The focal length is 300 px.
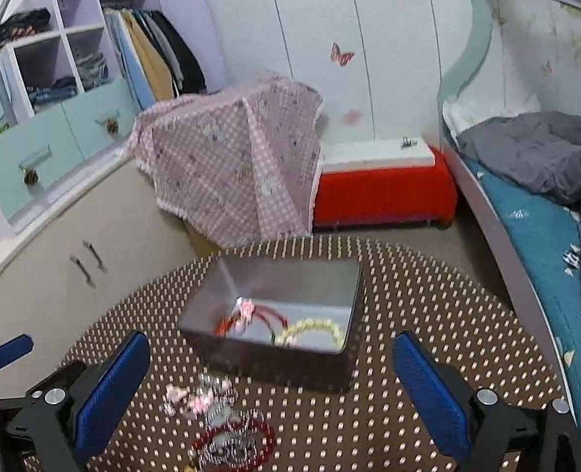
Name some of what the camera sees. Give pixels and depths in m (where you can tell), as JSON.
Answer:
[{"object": "red bench", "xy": [384, 193], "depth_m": 1.377}, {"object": "grey metal tin", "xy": [310, 284], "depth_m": 0.286}, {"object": "dark red bead bracelet", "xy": [234, 447]}, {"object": "pink checked cloth", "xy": [237, 173], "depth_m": 1.011}, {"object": "red cord bracelet", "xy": [256, 319]}, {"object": "pale bead bracelet", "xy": [311, 325]}]

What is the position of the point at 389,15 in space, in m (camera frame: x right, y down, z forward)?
(0.508, -1.091, 1.154)

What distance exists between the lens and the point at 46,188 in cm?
70.8

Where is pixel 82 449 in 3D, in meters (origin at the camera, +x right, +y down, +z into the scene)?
(-0.050, 0.052, 0.048)

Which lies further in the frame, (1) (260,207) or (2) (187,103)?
(2) (187,103)

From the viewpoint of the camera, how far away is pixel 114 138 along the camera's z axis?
984mm

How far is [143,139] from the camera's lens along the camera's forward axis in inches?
38.94

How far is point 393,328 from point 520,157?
3.529ft

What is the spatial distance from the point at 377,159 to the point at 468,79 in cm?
70.7

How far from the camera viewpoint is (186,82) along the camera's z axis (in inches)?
50.76

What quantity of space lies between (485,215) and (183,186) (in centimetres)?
113.6

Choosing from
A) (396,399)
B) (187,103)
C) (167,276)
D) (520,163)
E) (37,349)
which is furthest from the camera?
(187,103)

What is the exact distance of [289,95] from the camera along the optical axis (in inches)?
47.32

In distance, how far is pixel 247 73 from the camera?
1.464 m

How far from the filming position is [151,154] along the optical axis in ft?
3.310

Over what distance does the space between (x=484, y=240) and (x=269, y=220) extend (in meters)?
1.083

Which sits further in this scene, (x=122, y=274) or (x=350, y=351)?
(x=122, y=274)

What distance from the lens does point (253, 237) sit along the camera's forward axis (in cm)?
112.2
